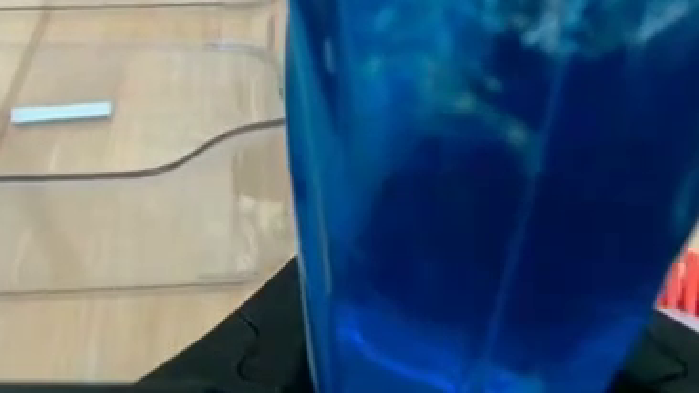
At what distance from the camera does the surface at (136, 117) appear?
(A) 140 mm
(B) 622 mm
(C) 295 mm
C
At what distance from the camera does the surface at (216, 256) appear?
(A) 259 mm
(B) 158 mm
A
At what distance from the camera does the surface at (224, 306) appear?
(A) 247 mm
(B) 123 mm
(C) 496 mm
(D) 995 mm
A
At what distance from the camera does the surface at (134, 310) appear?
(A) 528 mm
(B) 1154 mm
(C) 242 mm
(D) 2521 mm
C
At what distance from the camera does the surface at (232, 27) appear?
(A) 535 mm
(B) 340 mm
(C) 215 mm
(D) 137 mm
B
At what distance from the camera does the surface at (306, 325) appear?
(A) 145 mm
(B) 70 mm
B
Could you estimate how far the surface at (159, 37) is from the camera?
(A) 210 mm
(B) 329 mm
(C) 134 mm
B
